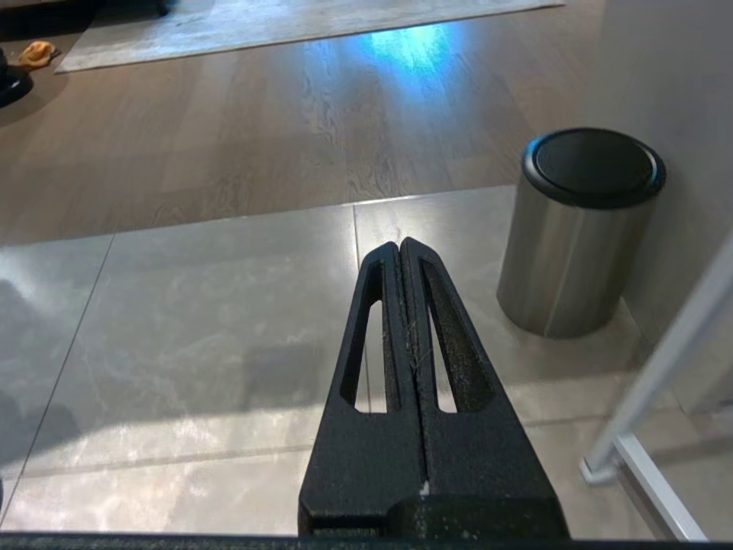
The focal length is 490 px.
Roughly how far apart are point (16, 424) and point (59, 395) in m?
0.083

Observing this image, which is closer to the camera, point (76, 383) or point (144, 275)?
point (76, 383)

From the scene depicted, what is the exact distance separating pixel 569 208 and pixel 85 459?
883mm

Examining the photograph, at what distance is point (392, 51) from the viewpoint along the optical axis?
1719 millimetres

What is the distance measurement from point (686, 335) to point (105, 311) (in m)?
1.034

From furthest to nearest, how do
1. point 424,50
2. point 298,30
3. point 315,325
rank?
point 298,30, point 424,50, point 315,325

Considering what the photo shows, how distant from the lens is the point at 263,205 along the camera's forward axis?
122.6 centimetres

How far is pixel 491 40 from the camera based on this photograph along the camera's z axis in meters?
1.721

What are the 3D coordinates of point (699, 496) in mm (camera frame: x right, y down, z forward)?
(485, 322, 706)

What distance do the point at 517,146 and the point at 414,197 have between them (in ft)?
1.105

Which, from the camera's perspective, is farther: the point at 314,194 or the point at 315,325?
the point at 314,194

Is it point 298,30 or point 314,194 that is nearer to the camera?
point 314,194

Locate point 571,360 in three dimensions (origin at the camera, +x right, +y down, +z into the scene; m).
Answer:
(0.361, 0.152, 0.861)

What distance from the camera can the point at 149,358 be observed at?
94.6 cm

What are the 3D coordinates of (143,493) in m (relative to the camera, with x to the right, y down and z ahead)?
(-0.360, 0.352, 0.778)

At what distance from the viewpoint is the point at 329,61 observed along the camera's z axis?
171.5 centimetres

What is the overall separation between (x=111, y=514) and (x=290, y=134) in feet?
3.443

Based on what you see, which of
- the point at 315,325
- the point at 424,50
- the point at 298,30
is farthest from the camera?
the point at 298,30

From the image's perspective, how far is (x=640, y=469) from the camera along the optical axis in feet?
1.956

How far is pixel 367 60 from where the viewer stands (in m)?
1.690

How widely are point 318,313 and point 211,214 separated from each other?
435 millimetres

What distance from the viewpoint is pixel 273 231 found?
1.158 metres

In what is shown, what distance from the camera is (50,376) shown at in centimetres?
93.7
